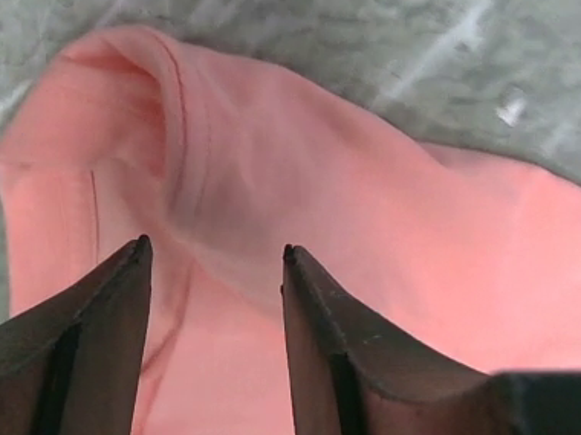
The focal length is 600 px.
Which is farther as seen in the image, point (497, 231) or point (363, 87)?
point (497, 231)

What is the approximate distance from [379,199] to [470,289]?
0.07 m

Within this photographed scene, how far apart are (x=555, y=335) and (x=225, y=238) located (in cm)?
16.7

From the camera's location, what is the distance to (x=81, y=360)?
8.5 centimetres

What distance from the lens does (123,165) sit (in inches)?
6.94

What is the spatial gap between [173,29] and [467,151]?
117 mm

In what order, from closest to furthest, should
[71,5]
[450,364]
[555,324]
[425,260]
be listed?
1. [450,364]
2. [71,5]
3. [425,260]
4. [555,324]

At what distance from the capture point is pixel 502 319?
0.863 ft

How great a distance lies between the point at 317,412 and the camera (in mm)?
86

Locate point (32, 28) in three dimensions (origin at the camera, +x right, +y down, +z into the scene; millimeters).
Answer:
(-70, -51, 154)

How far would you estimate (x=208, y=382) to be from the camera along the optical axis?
0.759 feet

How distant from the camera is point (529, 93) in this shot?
0.722 feet

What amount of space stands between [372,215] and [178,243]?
6.8 cm

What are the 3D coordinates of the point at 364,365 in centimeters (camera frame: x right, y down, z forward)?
(0.9, 1.9, 7.8)

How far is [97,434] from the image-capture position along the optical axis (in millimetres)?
97

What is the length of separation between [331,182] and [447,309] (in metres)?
0.09

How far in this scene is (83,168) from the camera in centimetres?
17.3

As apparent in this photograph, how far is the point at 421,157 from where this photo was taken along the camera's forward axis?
0.688ft

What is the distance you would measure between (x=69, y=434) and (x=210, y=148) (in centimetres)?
10.1

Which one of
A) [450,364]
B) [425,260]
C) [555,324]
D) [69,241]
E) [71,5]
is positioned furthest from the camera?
[555,324]

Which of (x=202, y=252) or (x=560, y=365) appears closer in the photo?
(x=202, y=252)

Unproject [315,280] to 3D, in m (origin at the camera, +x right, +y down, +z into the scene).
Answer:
(0.005, 0.012, 0.117)
